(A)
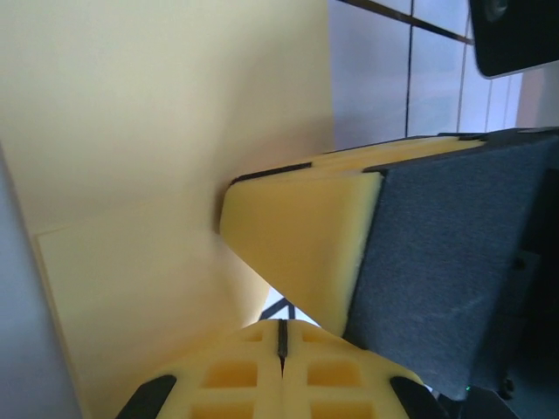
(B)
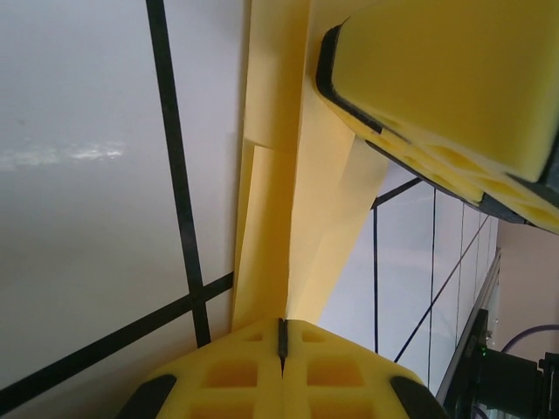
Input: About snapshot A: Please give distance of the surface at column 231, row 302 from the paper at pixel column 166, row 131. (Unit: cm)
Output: 5.1
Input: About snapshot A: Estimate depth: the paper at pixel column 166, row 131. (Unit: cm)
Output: 7.6
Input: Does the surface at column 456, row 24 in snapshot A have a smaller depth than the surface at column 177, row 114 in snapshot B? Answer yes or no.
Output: no
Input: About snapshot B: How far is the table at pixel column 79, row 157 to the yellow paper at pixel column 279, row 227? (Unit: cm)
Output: 5.2
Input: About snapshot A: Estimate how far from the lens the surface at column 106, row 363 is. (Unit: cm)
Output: 7.3
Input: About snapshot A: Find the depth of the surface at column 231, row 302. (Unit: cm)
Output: 10.0
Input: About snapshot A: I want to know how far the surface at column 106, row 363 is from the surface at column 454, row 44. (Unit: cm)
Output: 25.1
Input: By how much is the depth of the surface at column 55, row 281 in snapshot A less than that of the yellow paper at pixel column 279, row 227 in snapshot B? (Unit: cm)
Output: 3.1
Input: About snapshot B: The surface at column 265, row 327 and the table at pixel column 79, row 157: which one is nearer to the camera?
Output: table at pixel column 79, row 157
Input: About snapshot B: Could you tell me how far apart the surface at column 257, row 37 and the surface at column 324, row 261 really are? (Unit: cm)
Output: 7.4
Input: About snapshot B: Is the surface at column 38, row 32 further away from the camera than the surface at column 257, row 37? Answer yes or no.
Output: no
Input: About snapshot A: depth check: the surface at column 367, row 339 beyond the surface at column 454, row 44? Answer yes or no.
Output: no
